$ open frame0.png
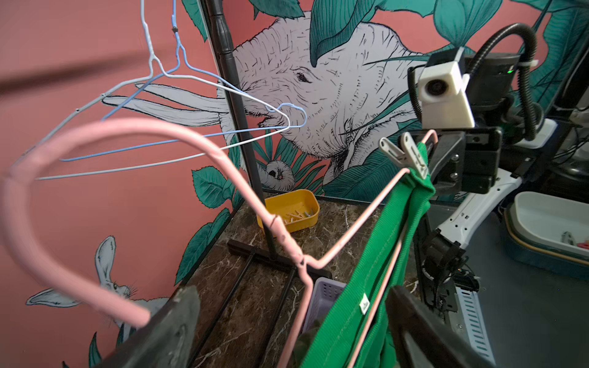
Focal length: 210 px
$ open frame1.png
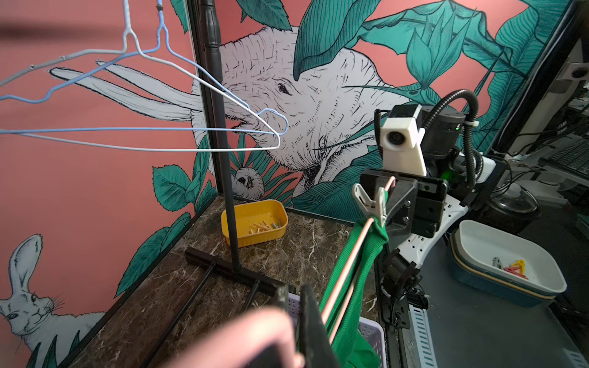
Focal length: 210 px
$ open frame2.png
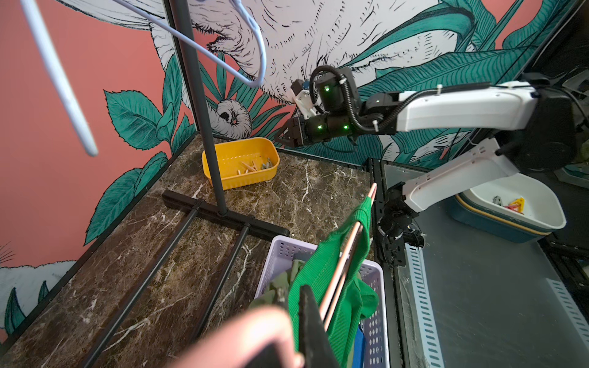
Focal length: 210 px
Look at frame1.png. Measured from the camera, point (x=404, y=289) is 60 cm away.
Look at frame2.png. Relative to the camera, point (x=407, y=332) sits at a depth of 46 cm.
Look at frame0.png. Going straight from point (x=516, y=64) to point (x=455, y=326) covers 56 cm.
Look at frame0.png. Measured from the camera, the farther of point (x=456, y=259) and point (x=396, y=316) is point (x=456, y=259).
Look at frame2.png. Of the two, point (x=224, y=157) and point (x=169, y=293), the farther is point (x=224, y=157).
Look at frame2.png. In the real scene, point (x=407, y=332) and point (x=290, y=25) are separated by 79 cm, point to point.
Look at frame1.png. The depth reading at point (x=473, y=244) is 71 cm.
